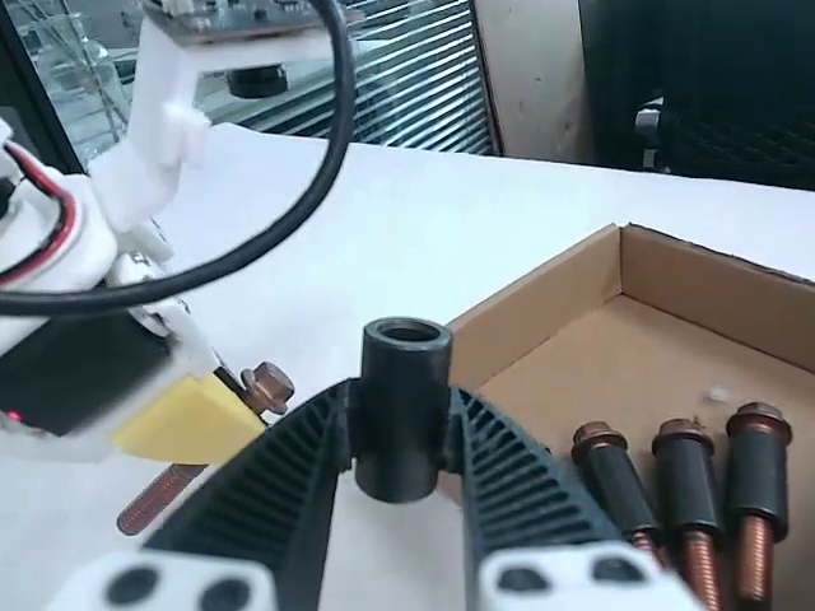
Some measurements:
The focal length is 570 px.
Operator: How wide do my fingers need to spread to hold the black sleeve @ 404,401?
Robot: 1.9 centimeters
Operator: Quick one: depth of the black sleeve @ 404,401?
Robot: 11.8 centimeters
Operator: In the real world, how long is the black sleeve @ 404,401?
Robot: 4.1 centimeters
